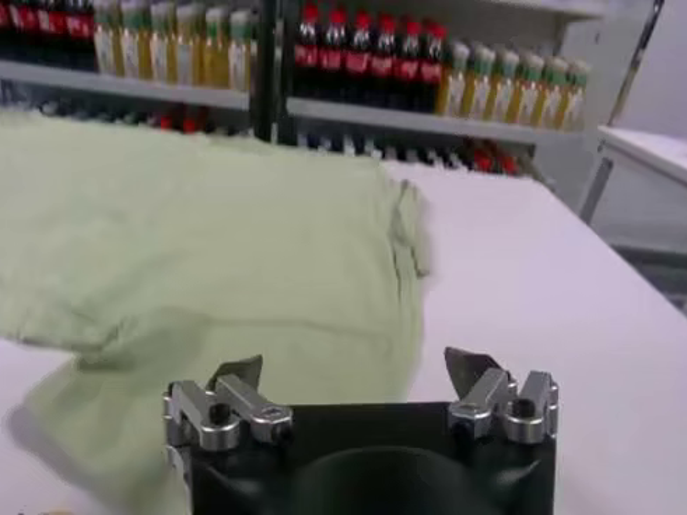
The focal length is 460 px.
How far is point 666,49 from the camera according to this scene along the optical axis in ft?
5.879

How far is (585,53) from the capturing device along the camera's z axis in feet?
4.194

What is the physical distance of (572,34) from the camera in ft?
4.151

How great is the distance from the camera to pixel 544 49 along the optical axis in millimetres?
1265

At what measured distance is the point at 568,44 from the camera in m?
1.274

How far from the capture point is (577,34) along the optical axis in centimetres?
126.4
